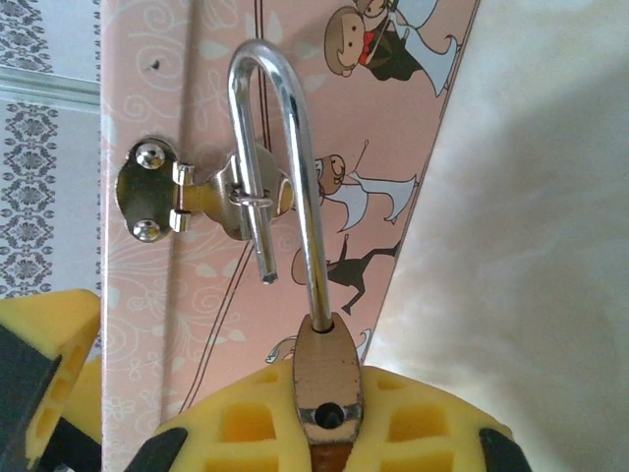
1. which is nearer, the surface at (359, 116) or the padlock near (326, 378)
It's the padlock near (326, 378).
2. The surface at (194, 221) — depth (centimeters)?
The camera is 10.0 centimeters from the surface at (194, 221).
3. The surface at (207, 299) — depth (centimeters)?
Roughly 11.3 centimeters from the viewpoint.
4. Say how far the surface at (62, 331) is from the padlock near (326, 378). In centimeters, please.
Best guess: 11.6 centimeters.
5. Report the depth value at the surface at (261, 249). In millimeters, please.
Close to 101 millimeters.
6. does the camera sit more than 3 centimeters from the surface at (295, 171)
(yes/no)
Yes
